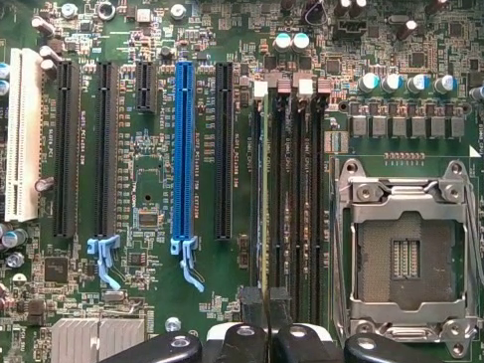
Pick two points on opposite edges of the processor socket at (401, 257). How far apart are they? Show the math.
Physical span ≈ 7.7 cm
Edge pixels: (334, 257), (479, 259)
Apparent span = √((479 − 334)² + (259 − 257)²) = 145 px
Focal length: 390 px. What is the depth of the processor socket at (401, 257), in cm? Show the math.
Depth = focal length × physical span ÷ apparent span = 390 × 7.7 ÷ 145 = 20.7 cm
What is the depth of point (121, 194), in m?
0.20
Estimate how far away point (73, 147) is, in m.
0.20
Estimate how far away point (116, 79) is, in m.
0.21
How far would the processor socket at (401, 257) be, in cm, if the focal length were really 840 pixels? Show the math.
Depth = focal length × physical span ÷ apparent span = 840 × 7.7 ÷ 145 = 44.6 cm
